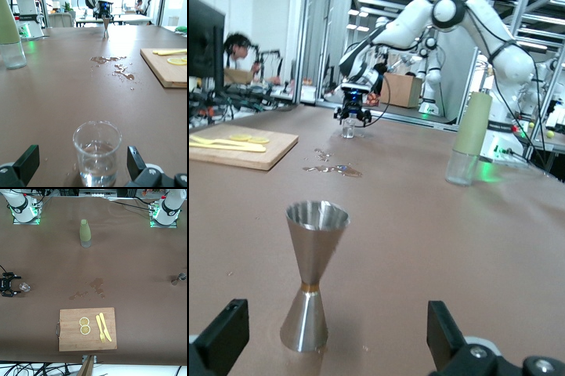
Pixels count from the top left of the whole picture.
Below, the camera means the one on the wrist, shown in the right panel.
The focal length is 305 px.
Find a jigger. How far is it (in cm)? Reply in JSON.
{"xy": [310, 282], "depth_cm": 23.9}
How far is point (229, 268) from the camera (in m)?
0.326
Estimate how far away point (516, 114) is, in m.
1.165
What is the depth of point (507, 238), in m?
0.520
